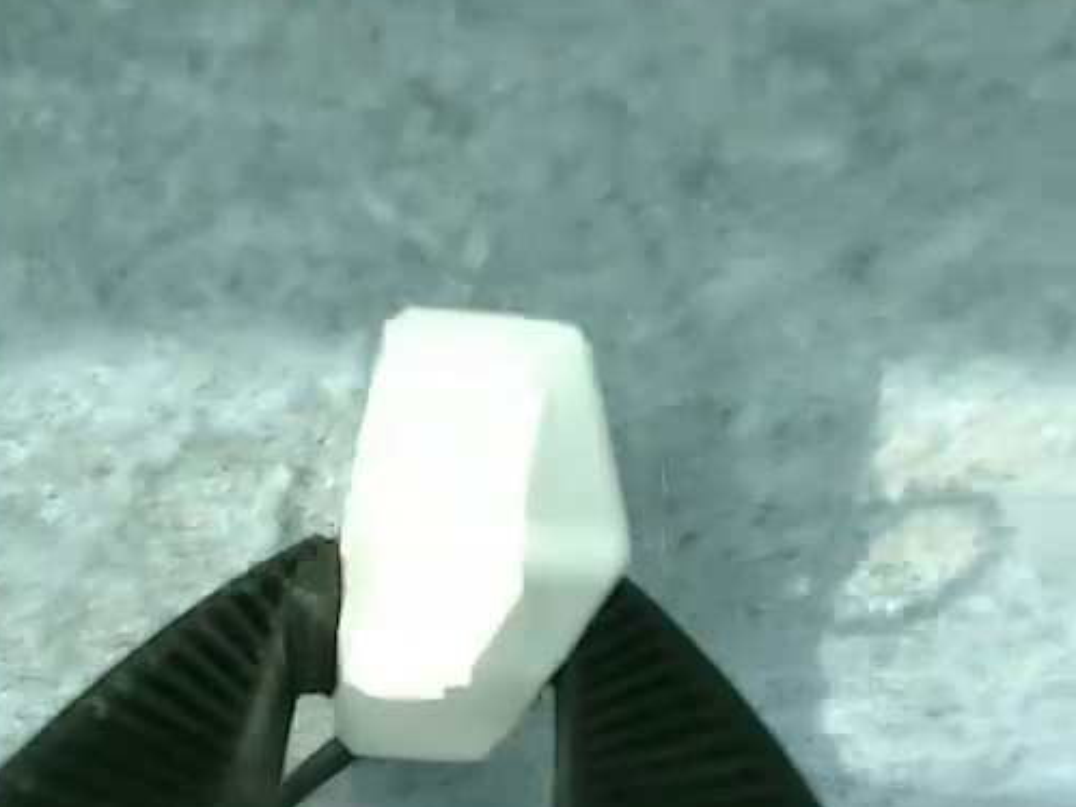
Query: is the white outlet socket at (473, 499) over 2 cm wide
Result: yes
